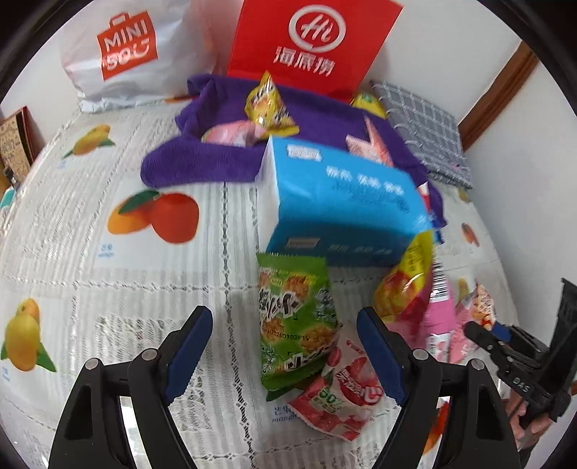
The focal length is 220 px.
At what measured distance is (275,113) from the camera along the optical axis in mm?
226

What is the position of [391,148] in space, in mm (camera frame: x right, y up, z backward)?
(180, 173, -313)

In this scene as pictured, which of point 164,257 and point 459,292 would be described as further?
point 459,292

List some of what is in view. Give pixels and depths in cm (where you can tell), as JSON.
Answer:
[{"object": "green crinkled snack packet", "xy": [296, 317], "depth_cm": 11.4}, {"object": "fruit-print bed cover", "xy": [72, 253]}]

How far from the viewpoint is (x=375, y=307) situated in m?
0.155

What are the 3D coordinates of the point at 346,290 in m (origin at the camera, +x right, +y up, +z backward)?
(0.051, -0.033, -0.177)

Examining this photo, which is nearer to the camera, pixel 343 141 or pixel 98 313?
pixel 98 313

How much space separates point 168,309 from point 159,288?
16 millimetres

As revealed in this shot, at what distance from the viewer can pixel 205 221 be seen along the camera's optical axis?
171 mm

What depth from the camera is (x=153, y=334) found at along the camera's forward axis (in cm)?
11.9

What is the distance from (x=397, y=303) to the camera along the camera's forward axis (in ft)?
0.439

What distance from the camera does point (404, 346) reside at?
0.074m

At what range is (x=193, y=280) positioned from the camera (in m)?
0.146

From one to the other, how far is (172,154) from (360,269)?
19.3 cm

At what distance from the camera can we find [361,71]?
0.869ft

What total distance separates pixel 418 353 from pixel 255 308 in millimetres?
109

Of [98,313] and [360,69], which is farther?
[360,69]

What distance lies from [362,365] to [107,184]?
0.265 metres
